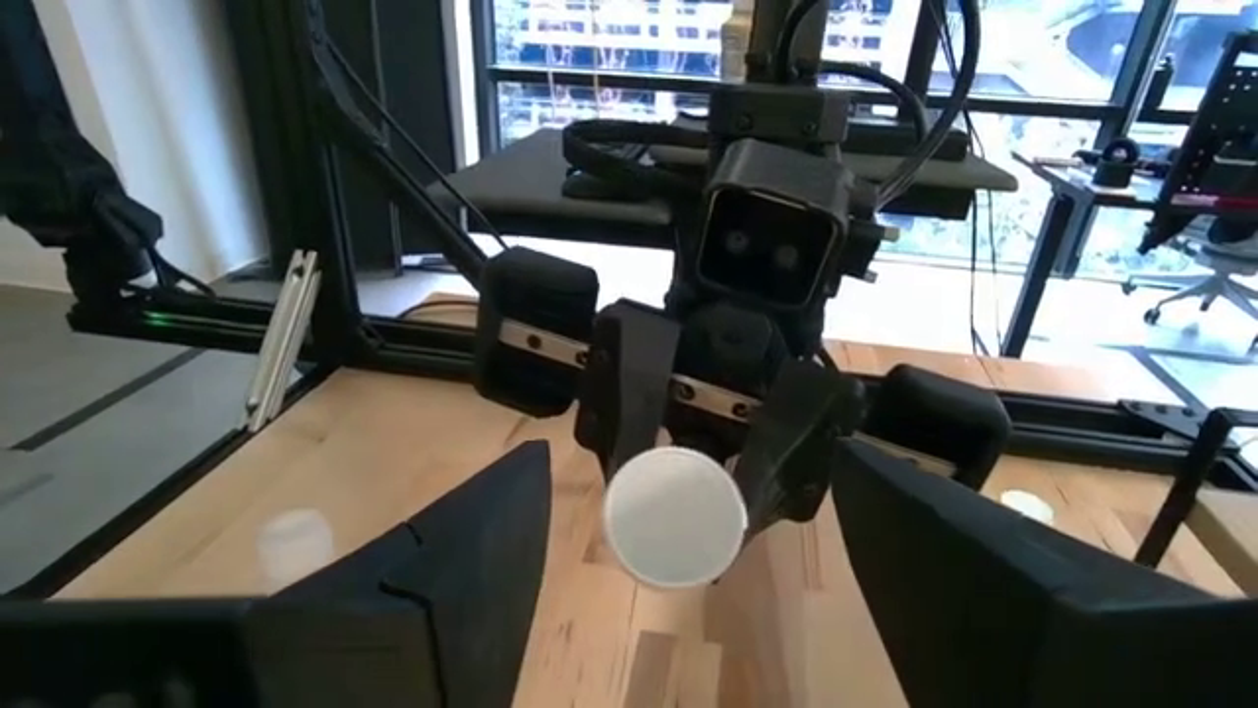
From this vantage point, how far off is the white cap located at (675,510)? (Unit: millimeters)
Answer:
116 mm.
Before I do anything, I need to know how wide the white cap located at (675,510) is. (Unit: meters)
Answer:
0.026 m.
